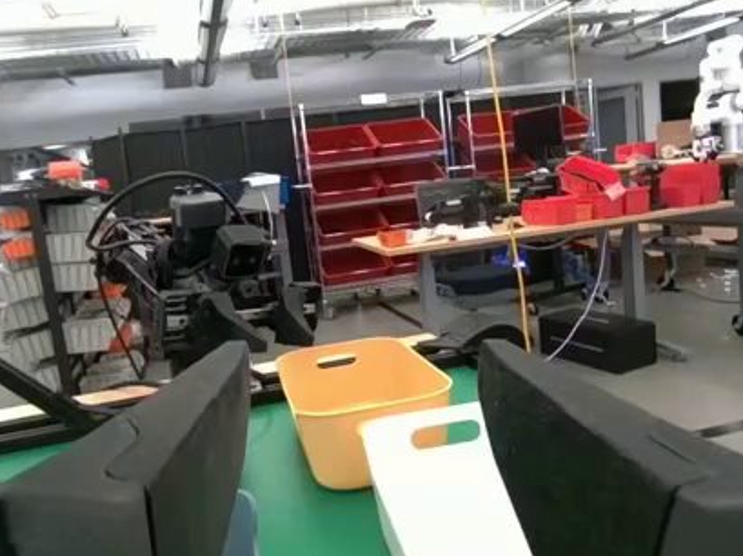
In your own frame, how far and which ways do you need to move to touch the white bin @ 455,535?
90 millimeters to the right, 253 millimeters down, 210 millimeters forward.

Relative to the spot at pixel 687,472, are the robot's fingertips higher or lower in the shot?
Higher.

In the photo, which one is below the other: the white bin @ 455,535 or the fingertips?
The white bin @ 455,535.

